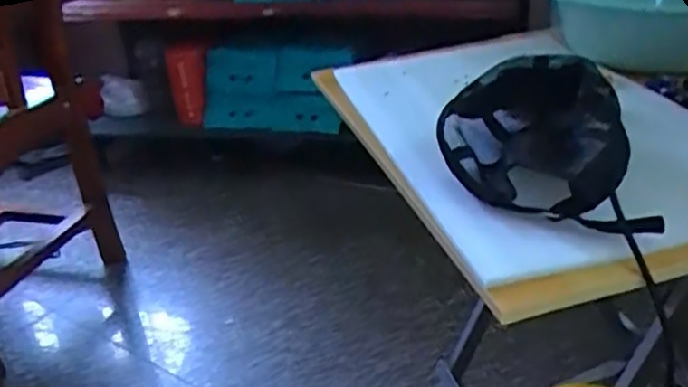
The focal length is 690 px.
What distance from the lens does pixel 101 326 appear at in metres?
1.41

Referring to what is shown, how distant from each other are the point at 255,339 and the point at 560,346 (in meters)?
0.54

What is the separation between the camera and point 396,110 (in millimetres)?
823

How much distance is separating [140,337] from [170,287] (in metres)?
0.14

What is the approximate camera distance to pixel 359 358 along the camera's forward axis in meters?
1.23

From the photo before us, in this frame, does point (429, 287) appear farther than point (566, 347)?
Yes

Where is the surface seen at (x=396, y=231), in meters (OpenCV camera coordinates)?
(0.107, 0.079, 1.433)

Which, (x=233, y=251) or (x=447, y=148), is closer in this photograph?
(x=447, y=148)

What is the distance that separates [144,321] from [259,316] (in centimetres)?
23.6

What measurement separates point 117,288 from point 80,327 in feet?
0.35

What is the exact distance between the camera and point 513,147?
1.963 feet

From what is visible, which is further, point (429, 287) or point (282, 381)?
point (429, 287)

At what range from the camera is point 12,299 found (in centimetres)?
132.9

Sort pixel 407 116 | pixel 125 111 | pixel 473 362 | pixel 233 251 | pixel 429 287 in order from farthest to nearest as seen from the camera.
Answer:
pixel 125 111 → pixel 233 251 → pixel 429 287 → pixel 473 362 → pixel 407 116

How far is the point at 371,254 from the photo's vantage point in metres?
1.45

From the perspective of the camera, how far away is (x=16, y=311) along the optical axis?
1.35 meters

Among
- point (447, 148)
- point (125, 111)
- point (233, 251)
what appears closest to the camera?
point (447, 148)

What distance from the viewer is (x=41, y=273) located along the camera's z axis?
1.41 m

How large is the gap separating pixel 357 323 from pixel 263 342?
17.9 cm

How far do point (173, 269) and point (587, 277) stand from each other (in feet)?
3.67

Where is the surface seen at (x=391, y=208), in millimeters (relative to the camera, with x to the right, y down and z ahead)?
(103, 32, 1502)

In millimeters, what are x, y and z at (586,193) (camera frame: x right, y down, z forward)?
(188, 0, 539)

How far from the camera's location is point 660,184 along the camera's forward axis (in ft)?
1.88
